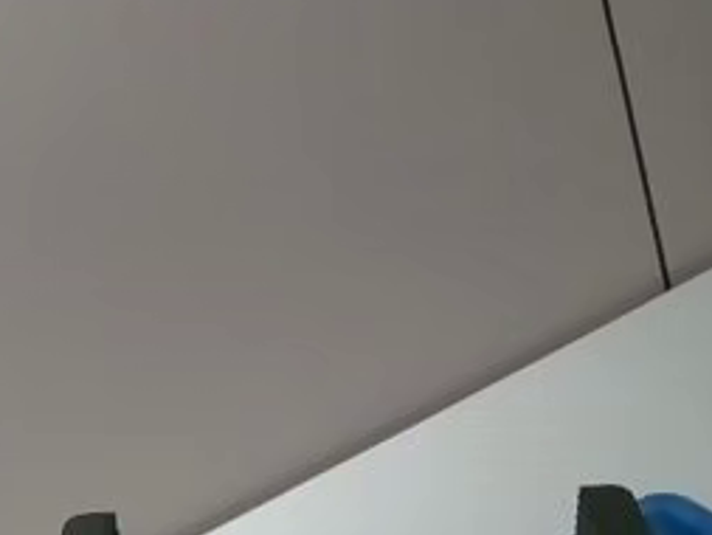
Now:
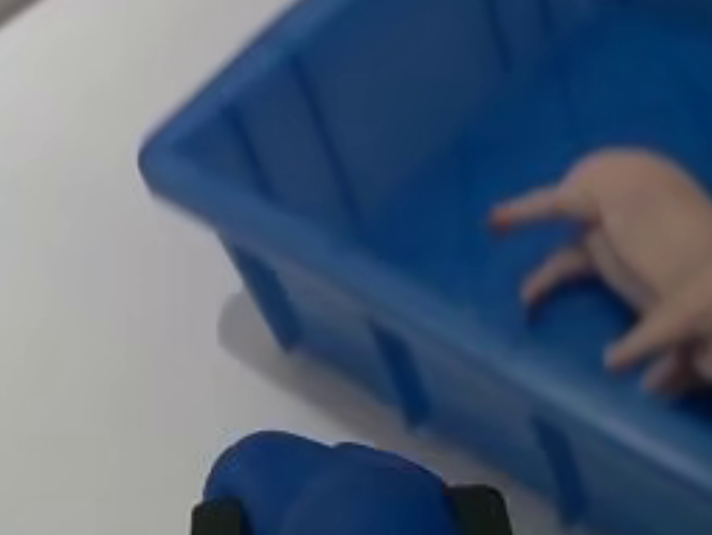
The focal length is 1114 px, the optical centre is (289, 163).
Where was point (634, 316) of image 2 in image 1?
out of view
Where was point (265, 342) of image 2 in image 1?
out of view
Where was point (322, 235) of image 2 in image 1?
out of view
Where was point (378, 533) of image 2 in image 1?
out of view
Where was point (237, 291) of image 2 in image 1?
out of view
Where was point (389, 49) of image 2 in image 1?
out of view
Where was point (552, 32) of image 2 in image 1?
out of view
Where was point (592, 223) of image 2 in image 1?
out of view
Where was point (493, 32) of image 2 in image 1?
out of view
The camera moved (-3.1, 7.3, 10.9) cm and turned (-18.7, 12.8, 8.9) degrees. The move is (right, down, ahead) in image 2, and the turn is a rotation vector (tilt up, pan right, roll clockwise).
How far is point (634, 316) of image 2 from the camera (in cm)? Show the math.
Same point in image 1: out of view, so can't triangulate
Estimated depth: about 26.6 cm
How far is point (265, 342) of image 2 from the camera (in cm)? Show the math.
Same point in image 1: out of view, so can't triangulate
Estimated depth: about 30.7 cm
